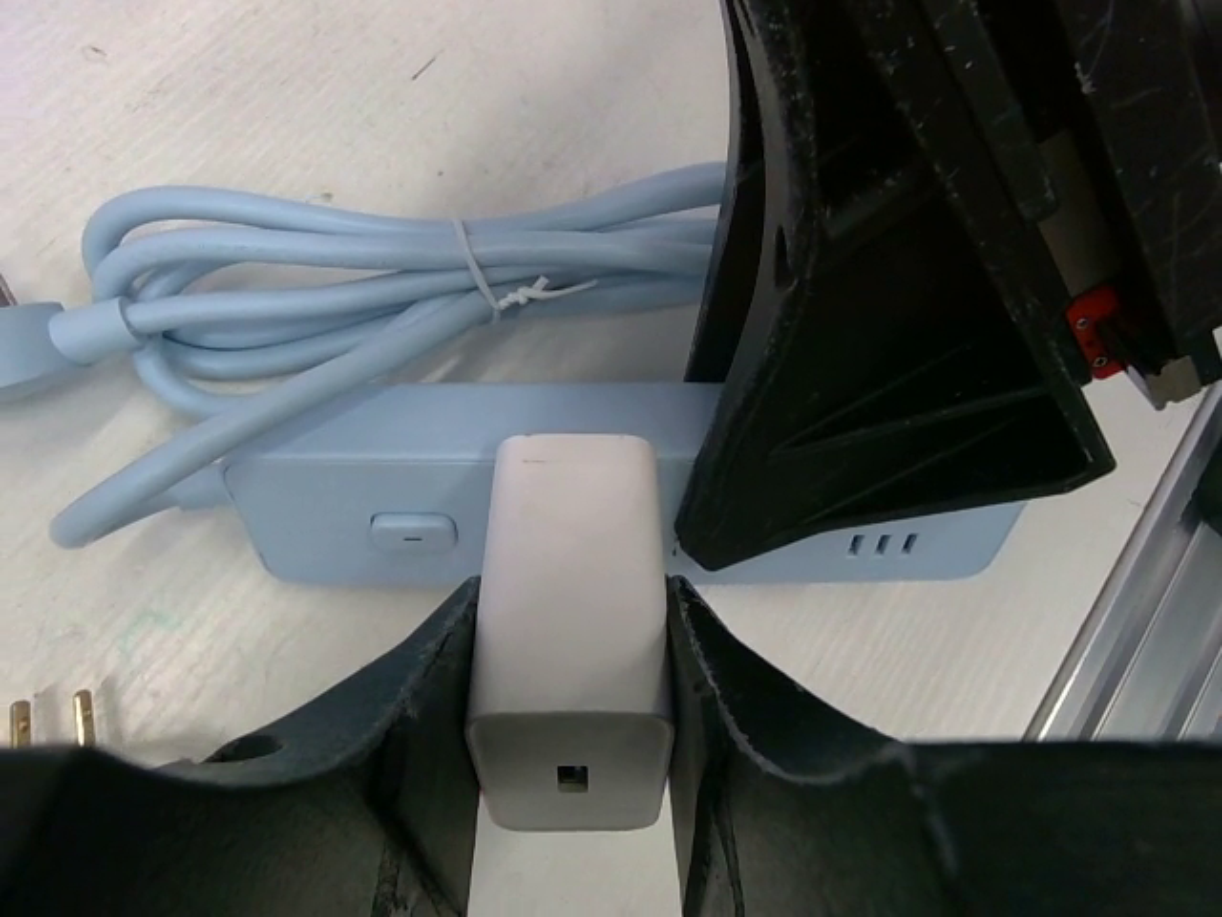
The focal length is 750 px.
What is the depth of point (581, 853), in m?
0.20
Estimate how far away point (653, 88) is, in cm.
23.0
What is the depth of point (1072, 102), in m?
0.09
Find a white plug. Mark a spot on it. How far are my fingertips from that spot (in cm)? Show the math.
Where the fingertips would meet: at (582, 587), depth ≈ 14.8 cm
White plug: at (569, 734), depth ≈ 11.8 cm
Forward = object depth - fingertip depth = 11.8 - 14.8 = -3.0 cm
Right of the fingertips ≈ 0.0 cm
Down from the fingertips ≈ 1.9 cm
Straight-line distance = √(forward² + right² + down²) = √((-3.0)² + 0.0² + 1.9²) = 3.6 cm
